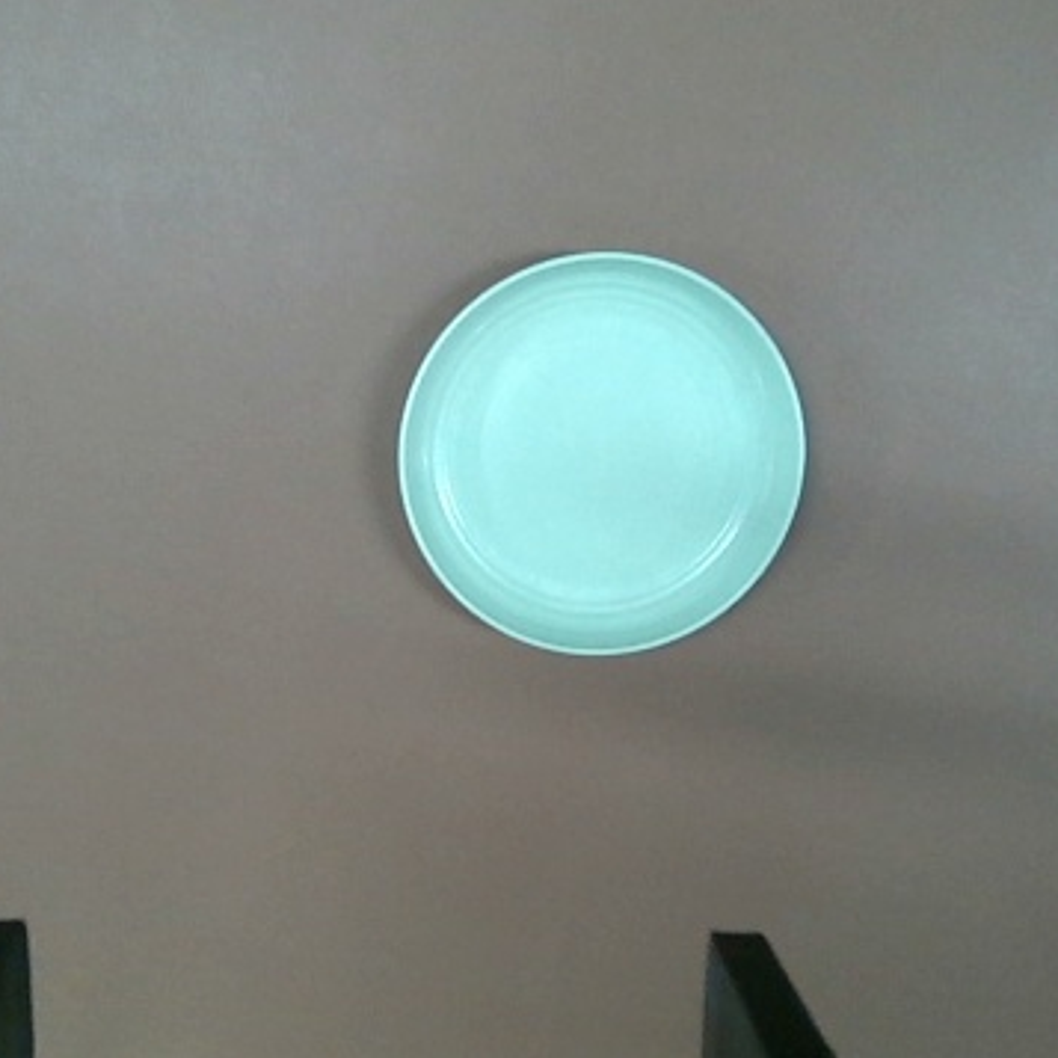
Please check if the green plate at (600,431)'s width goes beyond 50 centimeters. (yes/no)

no

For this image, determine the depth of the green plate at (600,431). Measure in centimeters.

Somewhere near 58.6 centimeters.

